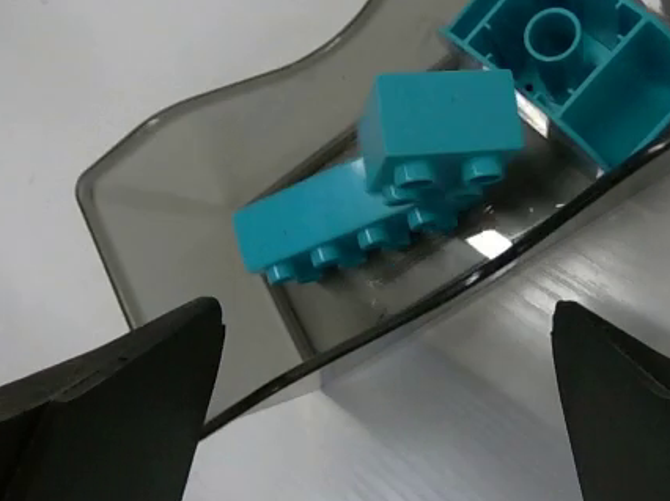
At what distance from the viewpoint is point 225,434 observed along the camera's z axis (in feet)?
0.743

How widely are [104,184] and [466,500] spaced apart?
0.458 feet

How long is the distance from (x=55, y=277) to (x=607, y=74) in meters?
0.231

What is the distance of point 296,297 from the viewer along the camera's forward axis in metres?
0.215

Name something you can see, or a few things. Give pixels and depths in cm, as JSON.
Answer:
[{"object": "smoky dark grey tub", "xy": [162, 186], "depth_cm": 19.1}]

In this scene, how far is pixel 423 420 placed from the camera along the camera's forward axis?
0.192 metres

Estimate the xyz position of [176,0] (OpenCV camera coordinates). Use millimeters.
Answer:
(-63, -100, 251)

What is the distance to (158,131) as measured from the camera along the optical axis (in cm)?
16.9

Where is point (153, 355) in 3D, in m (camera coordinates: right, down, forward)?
(-0.032, 0.019, 0.116)

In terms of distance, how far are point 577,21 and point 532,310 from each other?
84mm

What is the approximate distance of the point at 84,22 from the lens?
275mm

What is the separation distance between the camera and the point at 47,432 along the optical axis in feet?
0.278

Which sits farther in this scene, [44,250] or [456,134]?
[44,250]

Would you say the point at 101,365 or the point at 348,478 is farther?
the point at 348,478

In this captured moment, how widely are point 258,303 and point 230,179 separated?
0.042 m

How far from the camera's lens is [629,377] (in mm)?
93

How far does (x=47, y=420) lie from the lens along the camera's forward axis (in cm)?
8.5

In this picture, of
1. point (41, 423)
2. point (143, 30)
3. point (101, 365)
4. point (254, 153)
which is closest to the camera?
point (41, 423)
